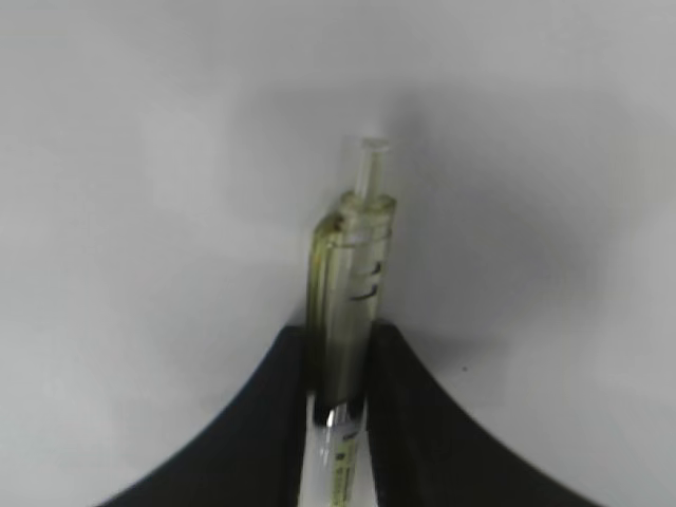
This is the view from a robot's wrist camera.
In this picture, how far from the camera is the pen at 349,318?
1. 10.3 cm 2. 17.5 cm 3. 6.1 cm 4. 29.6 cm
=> 1
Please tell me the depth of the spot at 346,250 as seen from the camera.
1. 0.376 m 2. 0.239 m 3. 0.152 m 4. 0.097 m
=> 4
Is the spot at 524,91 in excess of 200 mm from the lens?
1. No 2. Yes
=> 1
